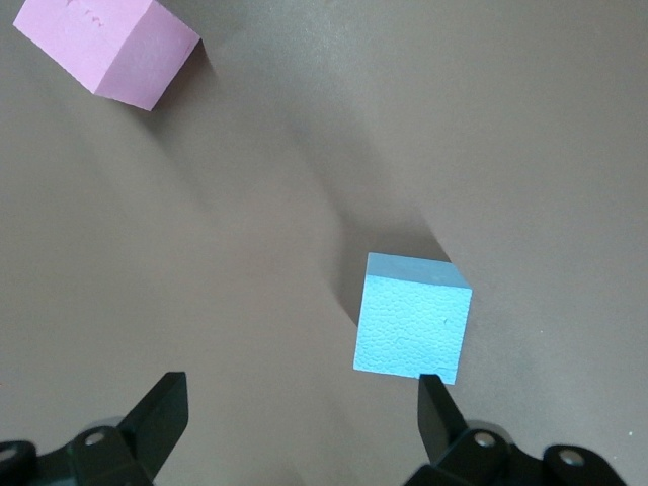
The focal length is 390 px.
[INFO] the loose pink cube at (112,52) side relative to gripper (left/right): Left
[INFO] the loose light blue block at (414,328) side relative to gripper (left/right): Right
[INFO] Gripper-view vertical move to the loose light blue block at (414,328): Up
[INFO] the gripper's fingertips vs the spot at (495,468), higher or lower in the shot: Higher
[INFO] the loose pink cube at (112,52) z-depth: 22 centimeters
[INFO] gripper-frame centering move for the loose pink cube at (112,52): Left: 11 centimeters and up: 17 centimeters
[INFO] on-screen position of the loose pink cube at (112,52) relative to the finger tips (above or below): Above
